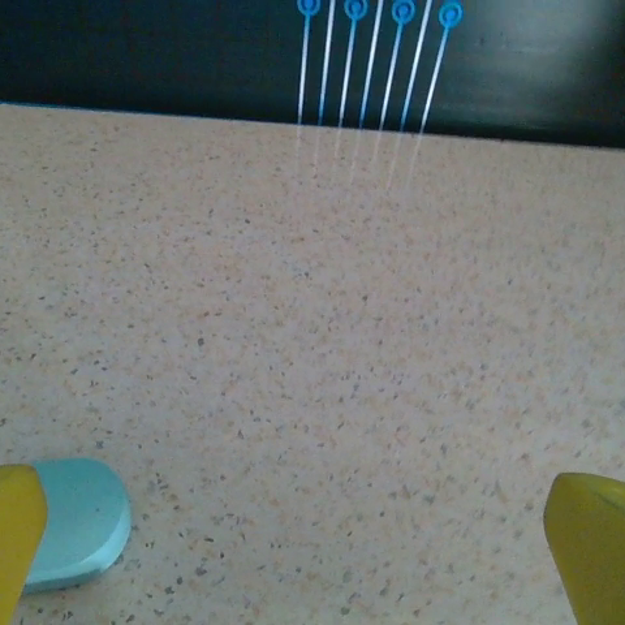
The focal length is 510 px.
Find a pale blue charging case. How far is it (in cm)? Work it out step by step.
Location: (87, 507)
Opposite edges: (75, 583), (84, 459)
Size in pixels = √((84 - 75)² + (583 - 459)²) = 124 px
True size ≈ 4.1 cm
Depth = focal length × true size / size in pixels = 510 × 4.1 / 124 = 16.9 cm
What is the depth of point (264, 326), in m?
0.269
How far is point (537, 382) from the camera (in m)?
0.253
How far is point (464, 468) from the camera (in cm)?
21.8
